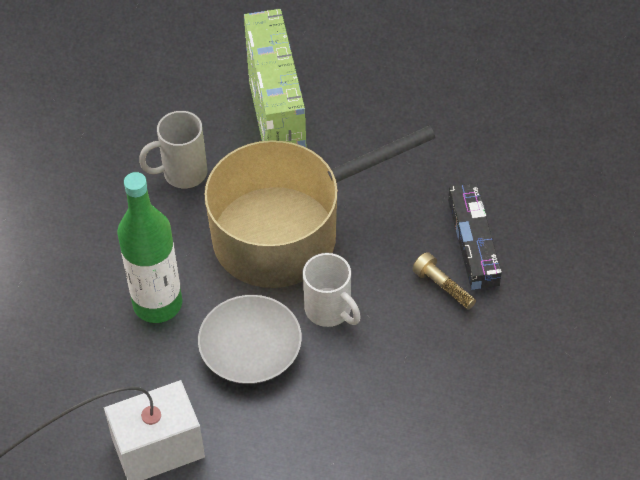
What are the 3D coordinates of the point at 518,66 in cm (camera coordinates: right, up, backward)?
(33.7, 29.4, -261.9)

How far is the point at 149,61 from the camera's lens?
2640 millimetres

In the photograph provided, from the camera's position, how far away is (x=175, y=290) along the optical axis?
7.534ft

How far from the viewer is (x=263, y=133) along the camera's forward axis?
247.0 centimetres

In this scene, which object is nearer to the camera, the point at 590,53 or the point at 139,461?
the point at 139,461

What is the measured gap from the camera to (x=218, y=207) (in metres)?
2.421

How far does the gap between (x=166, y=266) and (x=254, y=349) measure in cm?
18.8

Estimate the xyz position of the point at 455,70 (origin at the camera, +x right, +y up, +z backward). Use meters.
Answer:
(0.230, 0.287, -2.616)

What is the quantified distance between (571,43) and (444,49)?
0.218 metres

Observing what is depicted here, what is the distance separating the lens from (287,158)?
2411 millimetres

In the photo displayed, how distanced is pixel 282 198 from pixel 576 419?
1.927 ft

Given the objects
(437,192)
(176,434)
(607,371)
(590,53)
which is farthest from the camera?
(590,53)

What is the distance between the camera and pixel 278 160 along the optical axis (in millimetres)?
2418

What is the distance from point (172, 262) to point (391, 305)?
0.344 meters

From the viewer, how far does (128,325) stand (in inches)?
91.71

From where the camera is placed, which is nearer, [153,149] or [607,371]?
[607,371]

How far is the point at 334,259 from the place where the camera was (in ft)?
7.522
